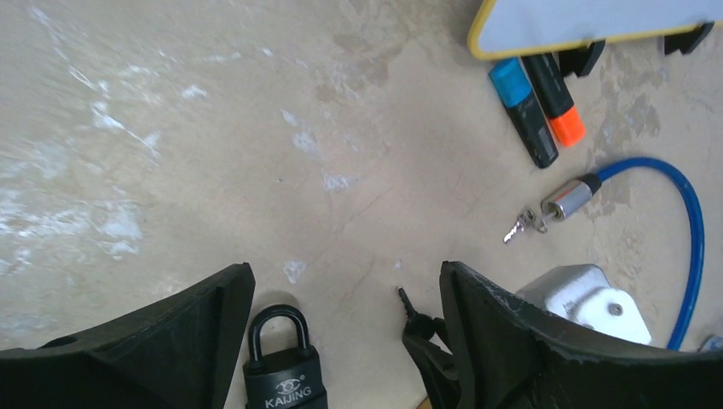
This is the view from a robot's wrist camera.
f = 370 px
(1) If the silver cylinder at column 570, row 196 were spun around to face directly toward the black KAIJING padlock, which side of the picture would it be facing, left or right?
Solution: left
(2) In a Cartesian frame with y pointing up over the image, would subtracting the y of the silver cylinder at column 570, row 196 from the y of the black KAIJING padlock give a positive or negative number?
Solution: negative
(3) If the wrist camera were aimed at the silver cylinder at column 570, row 196, which way should it pan to aim at the black KAIJING padlock, left or right?
Solution: left
